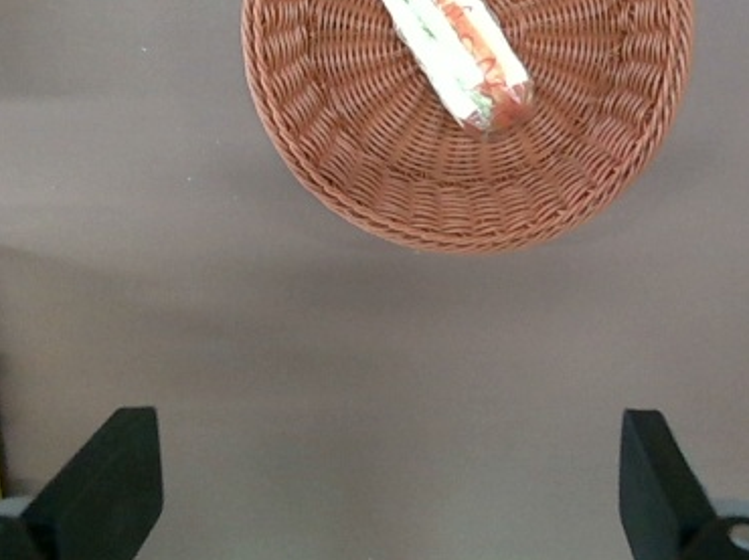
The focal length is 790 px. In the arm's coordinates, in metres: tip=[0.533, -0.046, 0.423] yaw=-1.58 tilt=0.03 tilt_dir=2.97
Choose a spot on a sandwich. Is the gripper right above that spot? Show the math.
Sandwich: at (450, 27)
Going straight down, the gripper lands at: (437, 129)
Gap right in the picture: about 0.010 m
Gap up in the picture: about 0.074 m
Picture right, in the arm's axes = (cos(yaw), sin(yaw)) = (cos(-1.58), sin(-1.58)) = (-0.009, -1.000)
Picture up, in the arm's axes = (-sin(yaw), cos(yaw)) = (1.000, -0.009)
Move = gap right * picture right + gap up * picture up = 0.010 * (-0.009, -1.000) + 0.074 * (1.000, -0.009) = (0.074, -0.011) m
Goal = tip + move = (0.533, -0.046) + (0.074, -0.011) = (0.607, -0.057) m
Distance to move = sqrt(0.074^2 + (-0.011)^2) = 0.075 m
Lined up (within 0.02 m)? 0.075 >= 0.02, so no
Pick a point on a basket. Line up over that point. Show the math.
Basket: at (308, 110)
Going straight down, the gripper lands at: (437, 129)
Gap right in the picture: about -0.089 m
Gap up in the picture: about 0.017 m
Picture right, in the arm's axes = (cos(yaw), sin(yaw)) = (cos(-1.58), sin(-1.58)) = (-0.009, -1.000)
Picture up, in the arm's axes = (-sin(yaw), cos(yaw)) = (1.000, -0.009)
Move = gap right * picture right + gap up * picture up = -0.089 * (-0.009, -1.000) + 0.017 * (1.000, -0.009) = (0.018, 0.089) m
Goal = tip + move = (0.533, -0.046) + (0.018, 0.089) = (0.551, 0.043) m
Distance to move = sqrt(0.018^2 + 0.089^2) = 0.091 m
Lined up before moving (within 0.02 m)? 0.091 >= 0.02, so no
